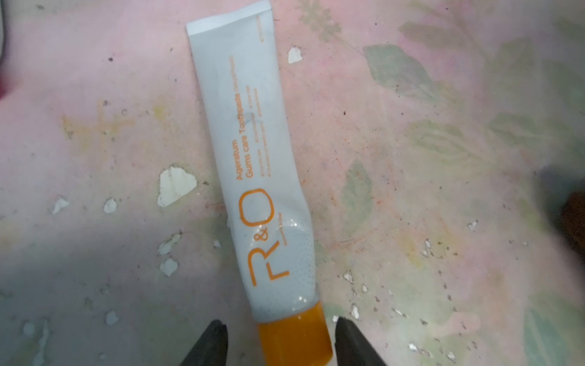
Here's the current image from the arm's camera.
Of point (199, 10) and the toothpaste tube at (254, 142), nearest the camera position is the toothpaste tube at (254, 142).
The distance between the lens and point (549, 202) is 14 centimetres.
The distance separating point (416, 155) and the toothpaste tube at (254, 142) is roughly 9 centimetres.
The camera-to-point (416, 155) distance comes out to 14 centimetres.
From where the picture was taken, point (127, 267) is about 10 centimetres away.
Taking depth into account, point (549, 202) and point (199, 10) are 23 centimetres apart.
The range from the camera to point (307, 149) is 13 centimetres.
